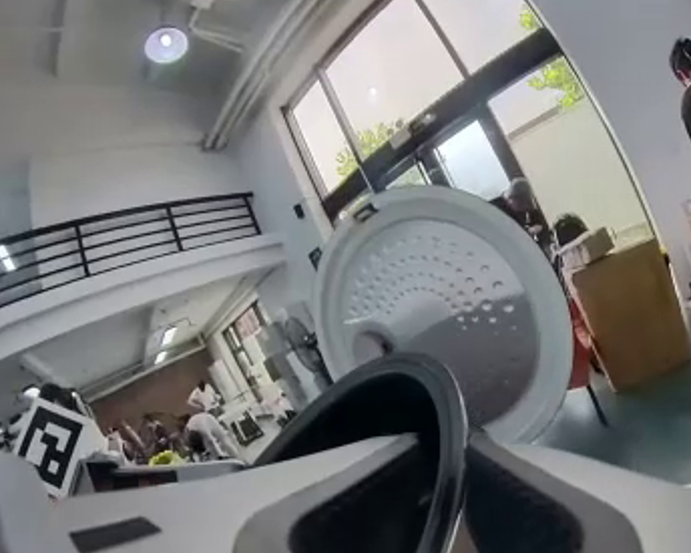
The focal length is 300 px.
(1) So how far away from us is the spot at (404,133) in this picture?
Solution: 318 cm
(2) What distance separates the spot at (673,190) from the camera?
Solution: 134 cm
(3) What is the distance between the camera and the spot at (394,89)?
Solution: 317 cm
(4) What's the depth of the spot at (485,7) in this frame?
Solution: 222 cm
